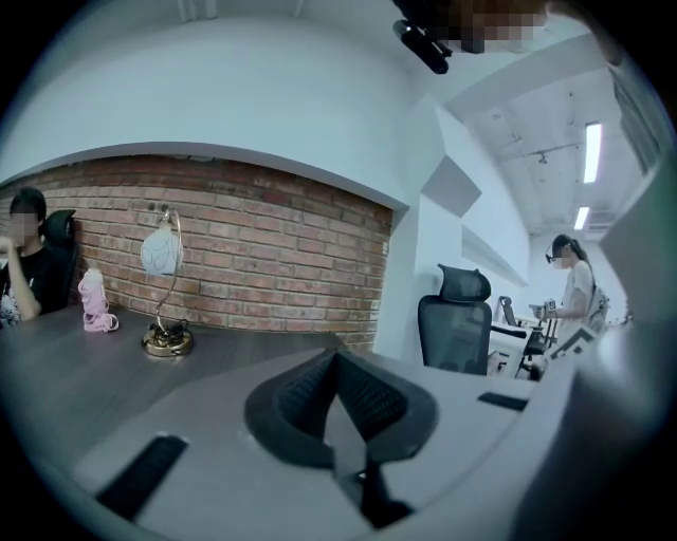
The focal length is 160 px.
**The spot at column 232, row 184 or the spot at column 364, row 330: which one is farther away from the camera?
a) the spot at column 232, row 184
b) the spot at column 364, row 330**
b

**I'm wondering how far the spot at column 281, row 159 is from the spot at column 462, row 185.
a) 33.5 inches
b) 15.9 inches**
a

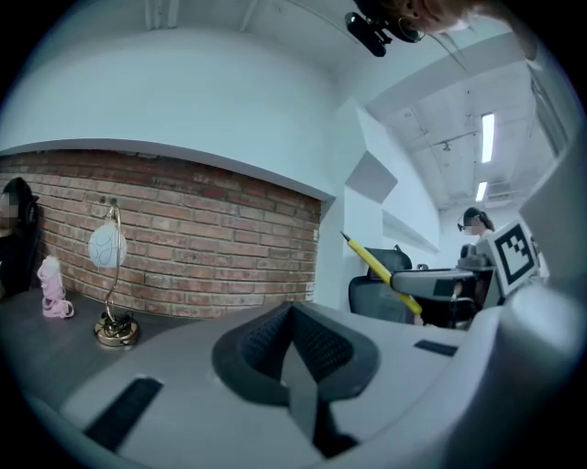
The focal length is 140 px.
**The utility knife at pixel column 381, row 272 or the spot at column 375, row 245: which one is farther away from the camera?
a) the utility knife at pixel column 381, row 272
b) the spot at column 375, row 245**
b

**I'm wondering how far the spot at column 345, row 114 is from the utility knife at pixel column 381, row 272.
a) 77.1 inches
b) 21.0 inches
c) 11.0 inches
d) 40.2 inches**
d

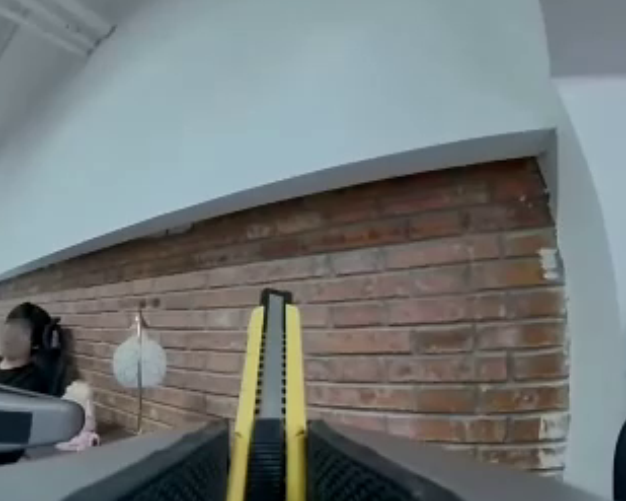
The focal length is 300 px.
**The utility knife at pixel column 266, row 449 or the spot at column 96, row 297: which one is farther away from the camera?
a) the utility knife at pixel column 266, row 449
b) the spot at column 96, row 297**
b

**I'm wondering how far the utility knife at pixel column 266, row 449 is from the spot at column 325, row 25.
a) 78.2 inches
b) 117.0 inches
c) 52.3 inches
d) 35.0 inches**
d

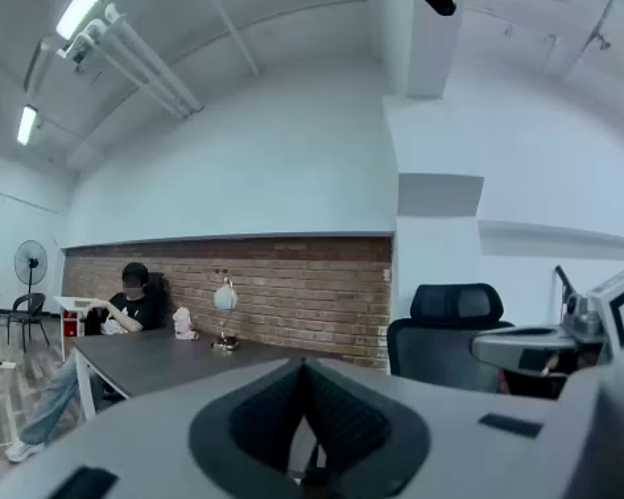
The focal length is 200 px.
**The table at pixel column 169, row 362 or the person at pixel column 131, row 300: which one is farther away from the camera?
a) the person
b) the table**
a

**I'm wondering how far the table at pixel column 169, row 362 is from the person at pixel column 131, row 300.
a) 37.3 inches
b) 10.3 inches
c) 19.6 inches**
a

